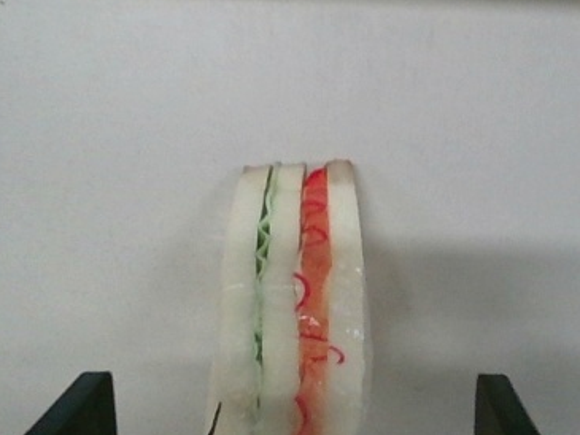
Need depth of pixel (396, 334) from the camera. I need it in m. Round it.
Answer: Approx. 0.27 metres.
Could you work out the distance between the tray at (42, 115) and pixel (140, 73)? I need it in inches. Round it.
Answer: Approx. 2 inches.
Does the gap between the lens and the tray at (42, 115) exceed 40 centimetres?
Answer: No.
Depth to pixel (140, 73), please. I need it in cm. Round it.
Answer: Approx. 26 centimetres.
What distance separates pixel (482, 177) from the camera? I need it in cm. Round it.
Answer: Approx. 25 centimetres.
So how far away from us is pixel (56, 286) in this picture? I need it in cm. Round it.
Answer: Approx. 27 centimetres.
